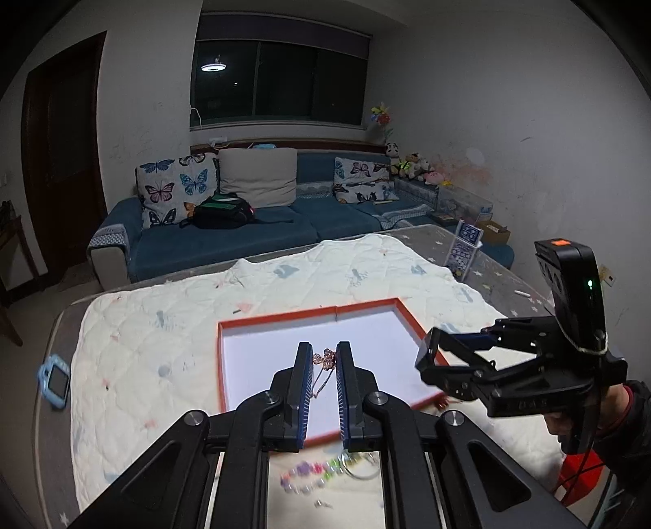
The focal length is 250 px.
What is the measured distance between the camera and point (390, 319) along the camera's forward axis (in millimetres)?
447

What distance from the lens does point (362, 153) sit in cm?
227.5

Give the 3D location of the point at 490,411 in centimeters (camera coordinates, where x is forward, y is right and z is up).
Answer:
(12.8, 11.4, -8.9)

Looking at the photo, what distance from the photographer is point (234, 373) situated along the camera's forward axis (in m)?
0.319

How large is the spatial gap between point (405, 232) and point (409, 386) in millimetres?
606

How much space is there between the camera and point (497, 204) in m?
1.626

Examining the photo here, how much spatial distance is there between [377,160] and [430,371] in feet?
8.259

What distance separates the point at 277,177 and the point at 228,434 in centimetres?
194.2

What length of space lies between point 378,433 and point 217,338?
321mm

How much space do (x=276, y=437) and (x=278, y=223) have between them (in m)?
1.576

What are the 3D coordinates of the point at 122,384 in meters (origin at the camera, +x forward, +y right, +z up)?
(0.259, -0.305, -0.154)

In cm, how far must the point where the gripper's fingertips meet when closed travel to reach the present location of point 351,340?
27.8

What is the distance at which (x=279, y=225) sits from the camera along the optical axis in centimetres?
153.6

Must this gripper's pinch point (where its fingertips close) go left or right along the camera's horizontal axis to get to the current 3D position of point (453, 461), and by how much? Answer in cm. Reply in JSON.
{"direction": "right", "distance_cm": 3.6}

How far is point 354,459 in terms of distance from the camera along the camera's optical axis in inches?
9.46

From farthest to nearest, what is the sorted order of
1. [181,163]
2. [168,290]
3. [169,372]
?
1. [181,163]
2. [168,290]
3. [169,372]

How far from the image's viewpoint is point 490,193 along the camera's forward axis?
5.424 feet

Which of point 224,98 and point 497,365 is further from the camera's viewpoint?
point 224,98

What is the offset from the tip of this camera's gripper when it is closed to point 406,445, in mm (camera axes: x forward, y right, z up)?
(-73, 23, -12)

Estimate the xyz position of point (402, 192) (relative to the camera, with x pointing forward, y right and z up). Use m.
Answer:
(2.266, 0.749, 0.880)

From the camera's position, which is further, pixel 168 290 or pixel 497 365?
pixel 168 290

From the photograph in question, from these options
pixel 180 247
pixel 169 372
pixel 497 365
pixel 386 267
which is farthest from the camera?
pixel 180 247

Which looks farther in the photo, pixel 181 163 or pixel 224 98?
pixel 224 98

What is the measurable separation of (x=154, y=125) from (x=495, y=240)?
271.2 centimetres

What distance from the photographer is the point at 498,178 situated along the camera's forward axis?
61.10 inches

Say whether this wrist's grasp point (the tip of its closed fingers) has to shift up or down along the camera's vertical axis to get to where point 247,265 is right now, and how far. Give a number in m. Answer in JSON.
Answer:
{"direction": "up", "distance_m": 0.071}

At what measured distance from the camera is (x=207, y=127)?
5.994 ft
